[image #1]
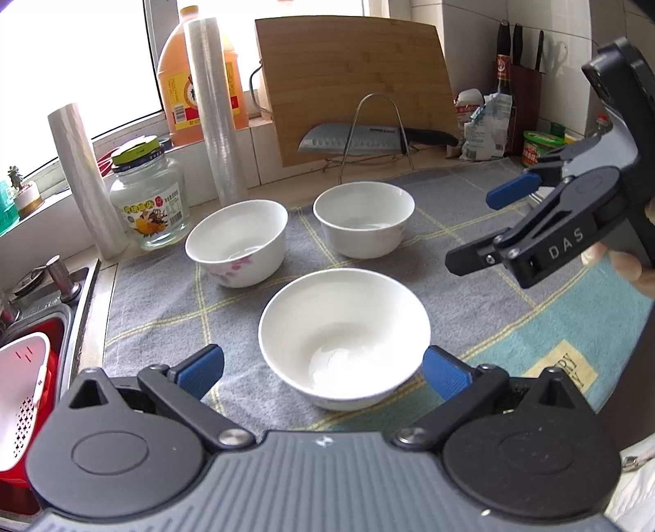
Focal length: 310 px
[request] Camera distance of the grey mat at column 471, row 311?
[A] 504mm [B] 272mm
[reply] B
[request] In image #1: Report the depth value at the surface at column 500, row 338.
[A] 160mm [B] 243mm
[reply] B
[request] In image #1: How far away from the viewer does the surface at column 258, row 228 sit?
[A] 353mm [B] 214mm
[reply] A
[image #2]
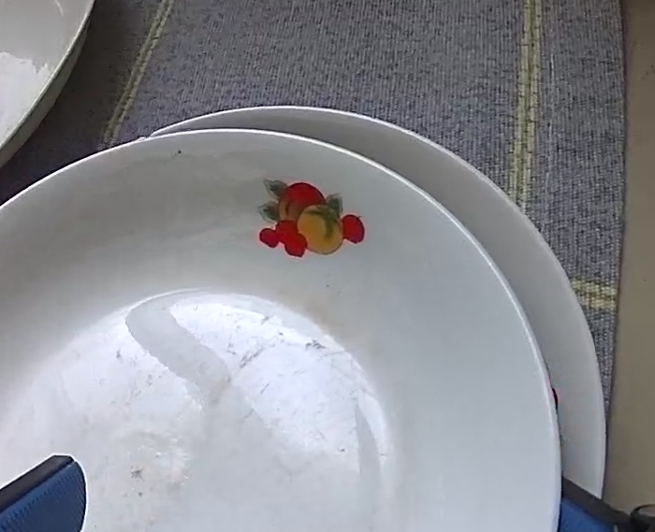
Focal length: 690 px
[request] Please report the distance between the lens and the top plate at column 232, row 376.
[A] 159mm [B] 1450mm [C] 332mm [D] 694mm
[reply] A
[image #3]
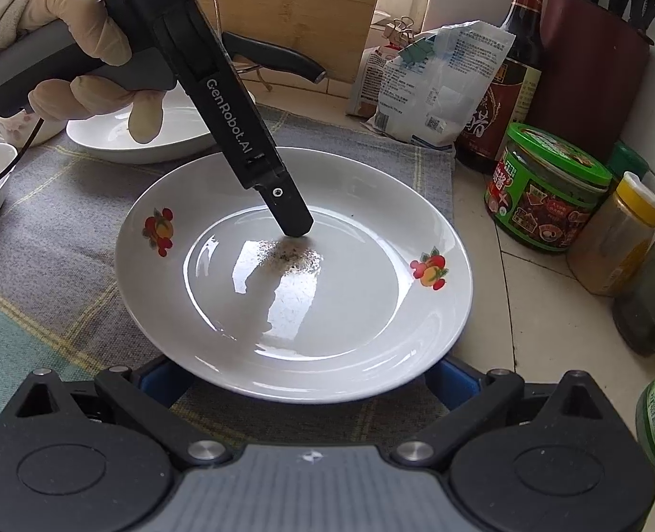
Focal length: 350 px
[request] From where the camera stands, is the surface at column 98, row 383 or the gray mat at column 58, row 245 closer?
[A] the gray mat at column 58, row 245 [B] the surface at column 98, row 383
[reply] B
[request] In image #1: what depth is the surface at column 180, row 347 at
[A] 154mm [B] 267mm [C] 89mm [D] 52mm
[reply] B
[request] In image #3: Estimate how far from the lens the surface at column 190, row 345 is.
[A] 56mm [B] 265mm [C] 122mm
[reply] C
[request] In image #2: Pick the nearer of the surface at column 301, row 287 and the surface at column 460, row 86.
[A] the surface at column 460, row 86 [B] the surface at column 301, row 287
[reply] B
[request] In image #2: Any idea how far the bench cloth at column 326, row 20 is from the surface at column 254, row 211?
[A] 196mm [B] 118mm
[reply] B
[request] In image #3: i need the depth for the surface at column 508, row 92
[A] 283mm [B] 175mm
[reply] A
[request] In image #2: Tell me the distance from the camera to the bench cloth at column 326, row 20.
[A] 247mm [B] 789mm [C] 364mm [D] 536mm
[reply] A
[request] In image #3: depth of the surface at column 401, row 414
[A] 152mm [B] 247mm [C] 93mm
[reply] A
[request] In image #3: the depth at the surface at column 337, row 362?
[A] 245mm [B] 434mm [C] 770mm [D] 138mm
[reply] D
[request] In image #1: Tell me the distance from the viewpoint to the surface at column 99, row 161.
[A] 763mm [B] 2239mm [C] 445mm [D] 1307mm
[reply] C
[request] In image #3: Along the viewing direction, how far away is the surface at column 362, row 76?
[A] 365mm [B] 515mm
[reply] A
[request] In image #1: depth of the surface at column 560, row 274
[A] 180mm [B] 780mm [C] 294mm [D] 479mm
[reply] C
